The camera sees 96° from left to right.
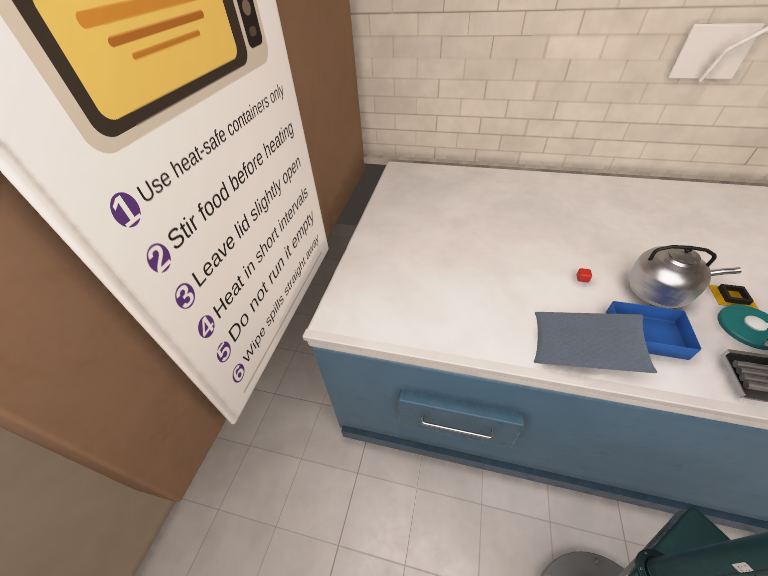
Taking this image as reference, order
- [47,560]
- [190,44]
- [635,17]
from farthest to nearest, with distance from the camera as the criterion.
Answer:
[635,17], [47,560], [190,44]

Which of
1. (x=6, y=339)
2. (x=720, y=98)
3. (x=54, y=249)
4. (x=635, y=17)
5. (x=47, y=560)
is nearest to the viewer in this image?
(x=6, y=339)

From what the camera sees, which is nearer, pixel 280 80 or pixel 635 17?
pixel 280 80

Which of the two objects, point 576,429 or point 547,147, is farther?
point 547,147

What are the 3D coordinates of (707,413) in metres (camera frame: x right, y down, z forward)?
(0.943, 0.366, 1.003)

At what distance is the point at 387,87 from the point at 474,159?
635 millimetres

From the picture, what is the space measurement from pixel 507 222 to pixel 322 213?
2.874ft

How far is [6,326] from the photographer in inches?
20.71

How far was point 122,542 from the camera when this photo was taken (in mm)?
1388

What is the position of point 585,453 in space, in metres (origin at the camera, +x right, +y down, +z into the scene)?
(0.800, 0.657, 1.365)

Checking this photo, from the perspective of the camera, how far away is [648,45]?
1499 mm

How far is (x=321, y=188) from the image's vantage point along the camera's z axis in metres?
1.593

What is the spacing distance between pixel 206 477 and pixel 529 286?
1786mm

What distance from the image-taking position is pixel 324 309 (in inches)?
51.05

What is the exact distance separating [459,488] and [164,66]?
186.5 cm

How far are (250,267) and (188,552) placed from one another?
4.611ft

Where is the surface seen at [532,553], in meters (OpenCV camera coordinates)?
(0.630, 1.127, 1.459)

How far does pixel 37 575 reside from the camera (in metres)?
1.091

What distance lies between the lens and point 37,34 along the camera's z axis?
0.466m

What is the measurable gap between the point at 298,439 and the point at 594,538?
4.710 ft

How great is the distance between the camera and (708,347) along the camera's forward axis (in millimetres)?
1107

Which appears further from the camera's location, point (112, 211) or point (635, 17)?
point (635, 17)

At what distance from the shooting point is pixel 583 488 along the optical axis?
5.081ft
